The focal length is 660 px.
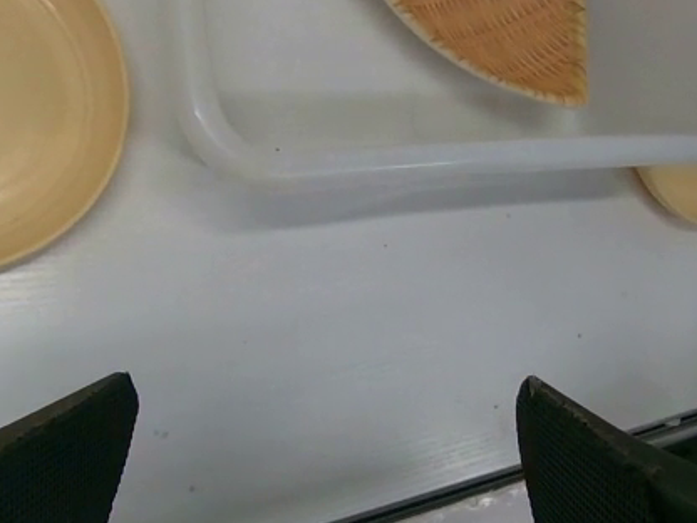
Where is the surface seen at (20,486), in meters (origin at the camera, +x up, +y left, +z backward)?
(-0.033, 0.048, -0.094)

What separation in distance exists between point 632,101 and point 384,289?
0.796ft

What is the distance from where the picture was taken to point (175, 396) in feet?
1.29

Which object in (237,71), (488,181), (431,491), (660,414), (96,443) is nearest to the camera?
(96,443)

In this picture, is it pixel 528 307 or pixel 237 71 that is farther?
pixel 528 307

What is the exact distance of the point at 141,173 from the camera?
0.39 meters

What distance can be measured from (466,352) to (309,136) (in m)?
0.20

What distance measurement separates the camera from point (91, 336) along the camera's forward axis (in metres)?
0.37

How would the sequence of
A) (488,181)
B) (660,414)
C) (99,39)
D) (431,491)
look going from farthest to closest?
(660,414), (488,181), (431,491), (99,39)

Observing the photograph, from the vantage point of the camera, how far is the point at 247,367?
413mm

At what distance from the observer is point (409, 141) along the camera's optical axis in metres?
0.48

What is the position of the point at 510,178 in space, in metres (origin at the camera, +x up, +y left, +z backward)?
(0.064, -0.127, -0.523)

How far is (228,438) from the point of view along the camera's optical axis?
1.328ft

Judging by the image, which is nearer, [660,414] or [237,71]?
[237,71]

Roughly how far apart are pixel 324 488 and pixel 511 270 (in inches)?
8.72

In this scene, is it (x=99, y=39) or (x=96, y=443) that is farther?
(x=99, y=39)

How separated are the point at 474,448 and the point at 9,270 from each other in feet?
1.11

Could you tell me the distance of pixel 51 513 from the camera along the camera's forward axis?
0.10 m

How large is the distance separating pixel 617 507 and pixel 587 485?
0.01m

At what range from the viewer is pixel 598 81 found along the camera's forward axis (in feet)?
1.74

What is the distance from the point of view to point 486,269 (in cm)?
50.6

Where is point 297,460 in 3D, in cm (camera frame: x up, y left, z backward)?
(-13.0, 3.4, -42.4)

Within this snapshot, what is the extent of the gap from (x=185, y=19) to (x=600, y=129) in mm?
365
